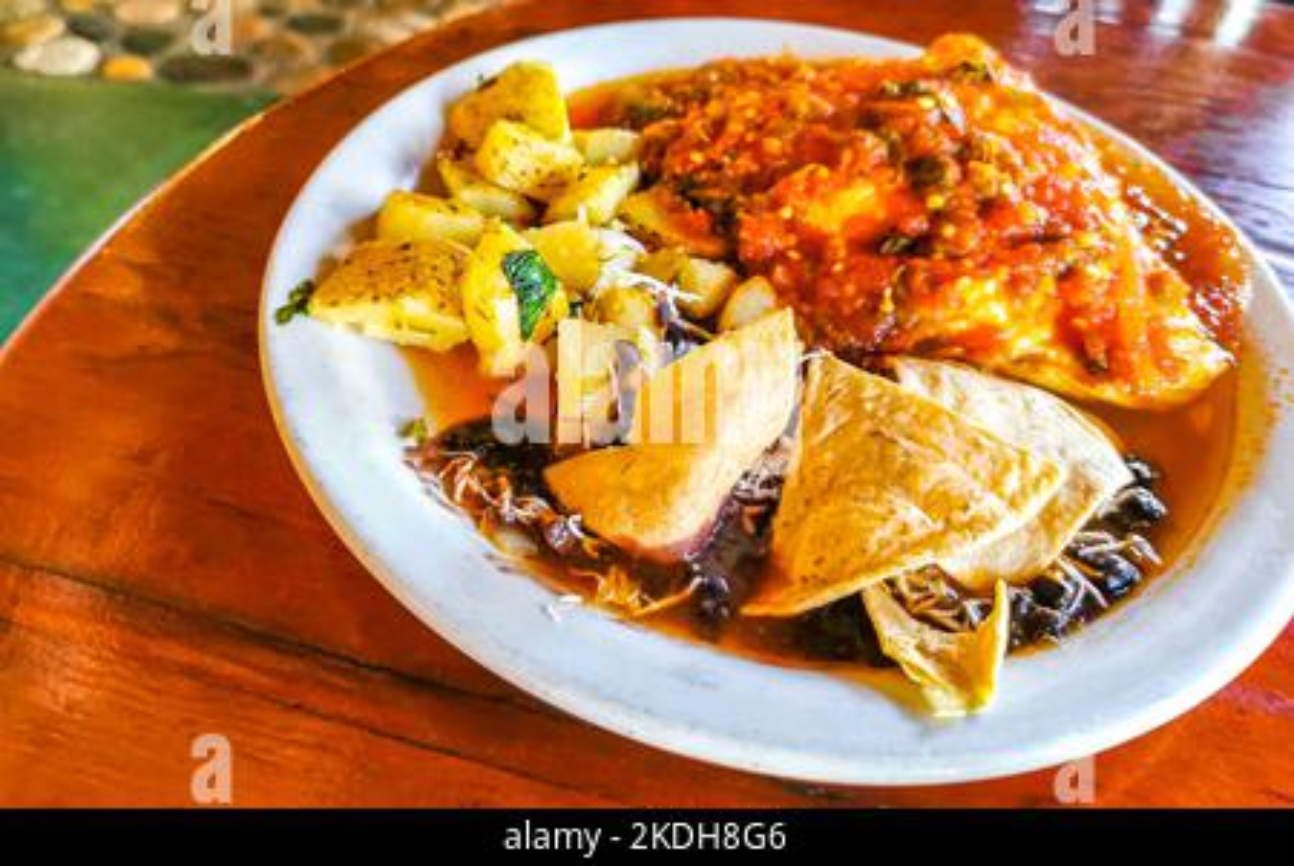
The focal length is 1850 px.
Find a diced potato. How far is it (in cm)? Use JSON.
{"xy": [398, 292], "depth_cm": 50.3}
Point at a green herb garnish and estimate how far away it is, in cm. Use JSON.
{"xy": [530, 286], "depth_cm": 50.0}
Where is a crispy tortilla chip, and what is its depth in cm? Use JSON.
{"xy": [887, 490], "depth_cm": 47.0}
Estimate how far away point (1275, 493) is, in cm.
49.7
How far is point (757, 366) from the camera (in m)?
0.487
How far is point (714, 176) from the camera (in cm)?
56.8
